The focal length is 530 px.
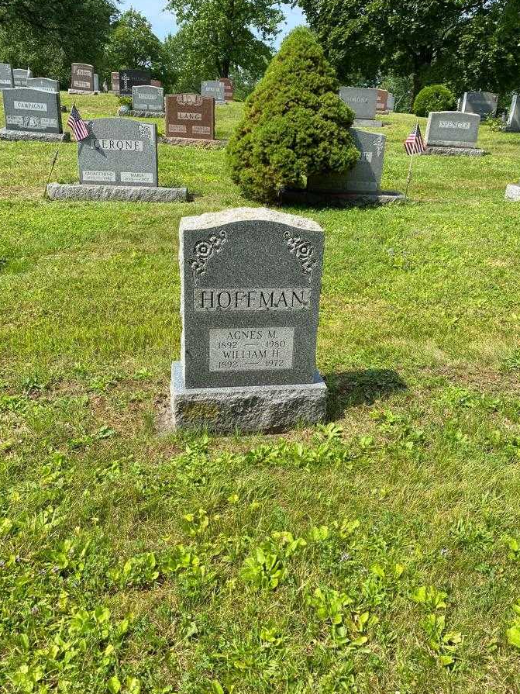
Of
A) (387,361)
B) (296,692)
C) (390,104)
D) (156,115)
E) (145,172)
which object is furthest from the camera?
(390,104)

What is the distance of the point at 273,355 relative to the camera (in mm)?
3791

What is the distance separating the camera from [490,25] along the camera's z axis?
28497 millimetres

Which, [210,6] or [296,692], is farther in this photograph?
[210,6]

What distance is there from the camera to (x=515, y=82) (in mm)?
28933

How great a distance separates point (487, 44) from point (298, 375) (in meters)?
32.1

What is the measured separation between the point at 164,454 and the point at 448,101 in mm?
25267

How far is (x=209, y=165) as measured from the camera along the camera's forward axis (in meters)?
13.4

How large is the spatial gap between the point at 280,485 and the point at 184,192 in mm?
8185

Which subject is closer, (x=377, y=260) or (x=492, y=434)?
(x=492, y=434)

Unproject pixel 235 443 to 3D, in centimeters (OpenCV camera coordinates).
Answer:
(-17, 67, 367)

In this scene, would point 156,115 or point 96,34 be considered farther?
point 96,34

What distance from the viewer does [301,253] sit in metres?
3.54

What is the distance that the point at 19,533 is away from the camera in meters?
2.77

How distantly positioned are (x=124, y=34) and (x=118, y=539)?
5092 cm

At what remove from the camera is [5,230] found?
7940mm

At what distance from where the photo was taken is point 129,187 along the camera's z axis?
1013cm

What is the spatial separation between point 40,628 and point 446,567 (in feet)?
6.33

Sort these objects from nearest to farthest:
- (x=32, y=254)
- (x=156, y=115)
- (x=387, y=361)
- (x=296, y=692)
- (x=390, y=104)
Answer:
(x=296, y=692)
(x=387, y=361)
(x=32, y=254)
(x=156, y=115)
(x=390, y=104)

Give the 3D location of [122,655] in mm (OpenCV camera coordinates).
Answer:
(-580, 1305, 2225)

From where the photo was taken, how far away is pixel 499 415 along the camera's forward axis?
402 cm

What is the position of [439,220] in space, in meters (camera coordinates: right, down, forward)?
(3.10, -2.18, 9.04)

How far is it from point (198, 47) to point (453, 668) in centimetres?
4310
